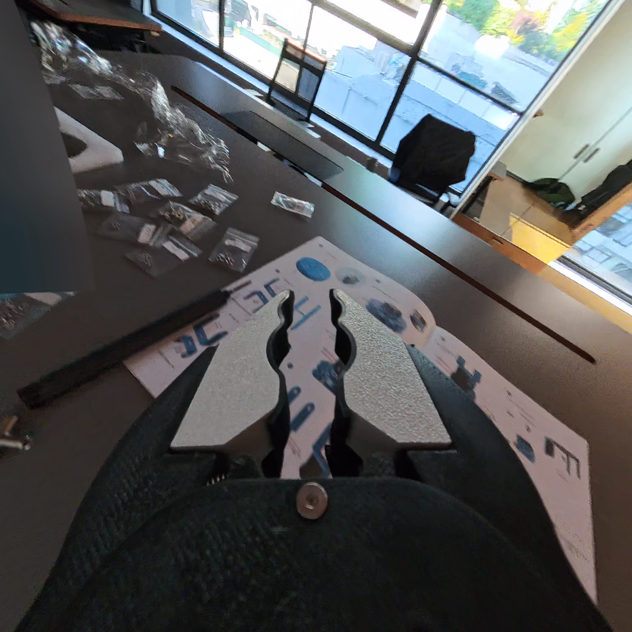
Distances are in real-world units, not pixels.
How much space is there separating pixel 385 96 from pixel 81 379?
149.08 inches

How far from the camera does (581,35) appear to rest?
6.793ft

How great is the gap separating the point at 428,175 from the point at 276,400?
275.9 centimetres

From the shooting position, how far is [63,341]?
0.682 feet

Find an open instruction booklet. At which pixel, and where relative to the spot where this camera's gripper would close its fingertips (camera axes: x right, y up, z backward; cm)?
(425, 359), offset (3.8, -2.8, 6.4)

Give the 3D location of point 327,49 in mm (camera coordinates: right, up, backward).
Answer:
(125, 2942, -2927)

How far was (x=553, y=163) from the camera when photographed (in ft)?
6.930

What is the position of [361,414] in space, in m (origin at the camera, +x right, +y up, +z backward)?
(0.012, -0.026, -0.071)

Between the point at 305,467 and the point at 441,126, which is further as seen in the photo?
the point at 441,126

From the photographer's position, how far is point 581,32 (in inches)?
81.48

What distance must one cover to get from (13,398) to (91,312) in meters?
0.077

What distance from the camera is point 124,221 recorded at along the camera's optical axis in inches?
11.63

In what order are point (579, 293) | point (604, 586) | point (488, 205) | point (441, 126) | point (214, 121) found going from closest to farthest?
point (604, 586) → point (214, 121) → point (441, 126) → point (488, 205) → point (579, 293)

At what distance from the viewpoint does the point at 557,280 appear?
283.0 centimetres

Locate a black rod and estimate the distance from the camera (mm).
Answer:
(112, 355), 200 mm

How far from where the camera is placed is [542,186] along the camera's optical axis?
2.210 meters

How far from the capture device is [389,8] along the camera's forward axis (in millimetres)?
2508

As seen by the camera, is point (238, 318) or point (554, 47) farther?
point (554, 47)

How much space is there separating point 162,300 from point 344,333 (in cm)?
22.0

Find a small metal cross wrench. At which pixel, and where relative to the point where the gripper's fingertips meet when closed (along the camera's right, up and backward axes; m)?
[13, 441], offset (-0.182, -0.090, -0.008)
